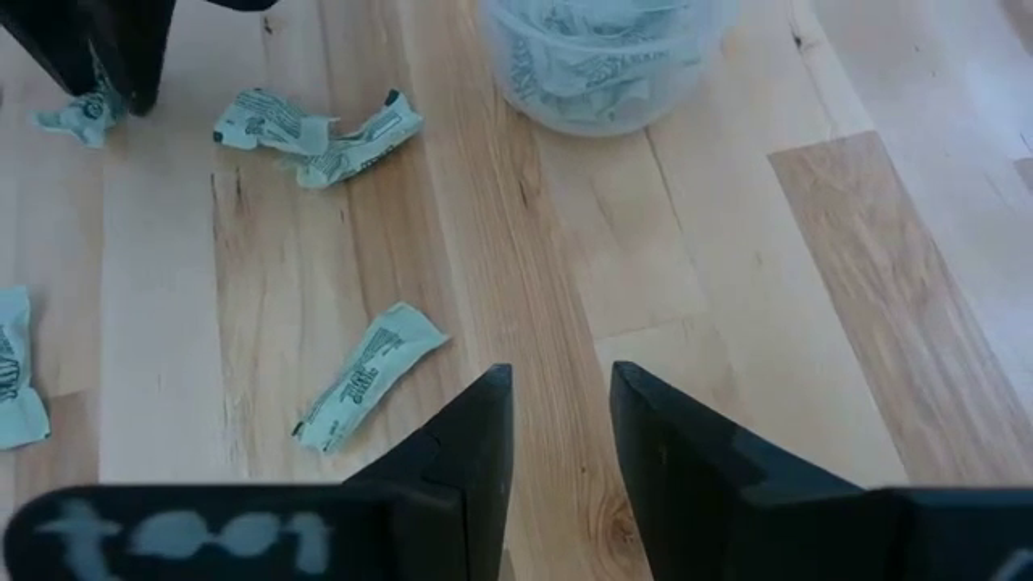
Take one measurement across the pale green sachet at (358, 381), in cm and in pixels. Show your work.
True size ≈ 5.8 cm
Edges: (298, 442), (424, 316)
Size in pixels = sqrt((424 - 298)^2 + (442 - 316)^2) = 178 px
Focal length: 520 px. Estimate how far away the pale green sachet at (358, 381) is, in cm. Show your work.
Depth = focal length * true size / size in pixels = 520 * 5.8 / 178 = 16.9 cm
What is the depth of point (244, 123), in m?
0.21
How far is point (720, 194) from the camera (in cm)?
20.1
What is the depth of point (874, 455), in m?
0.17
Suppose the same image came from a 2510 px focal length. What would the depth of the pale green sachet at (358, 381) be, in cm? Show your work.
Depth = focal length * true size / size in pixels = 2510 * 5.8 / 178 = 81.8 cm
